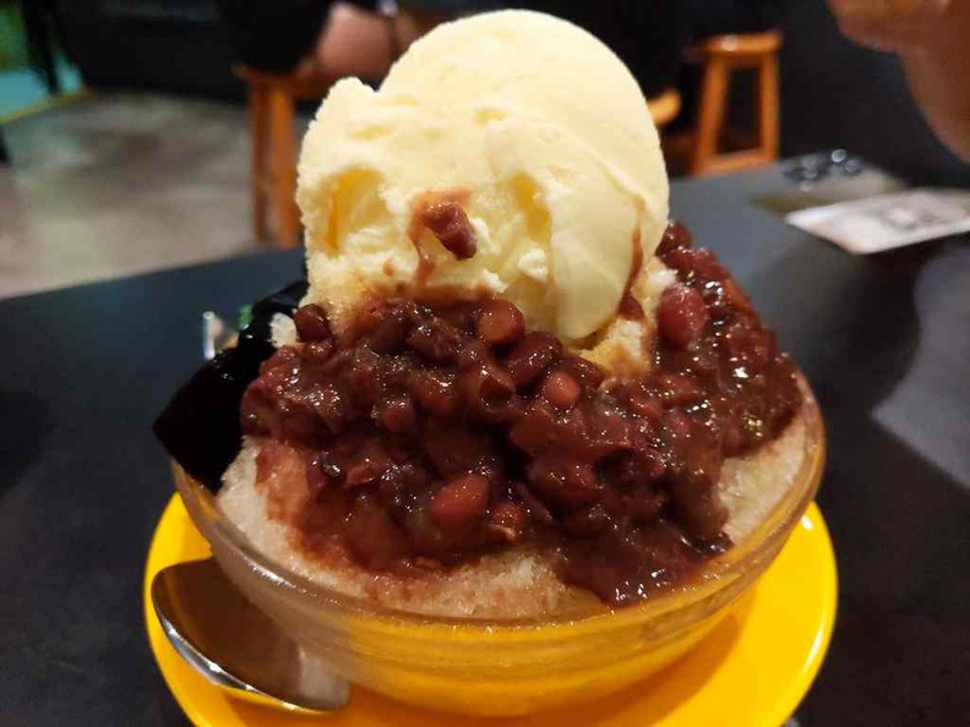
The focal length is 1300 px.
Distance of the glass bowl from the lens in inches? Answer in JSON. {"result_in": 10.2}
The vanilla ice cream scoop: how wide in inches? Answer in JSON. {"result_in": 2.8}
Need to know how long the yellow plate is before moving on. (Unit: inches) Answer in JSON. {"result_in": 6.0}
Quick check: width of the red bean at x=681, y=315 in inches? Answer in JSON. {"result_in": 0.5}
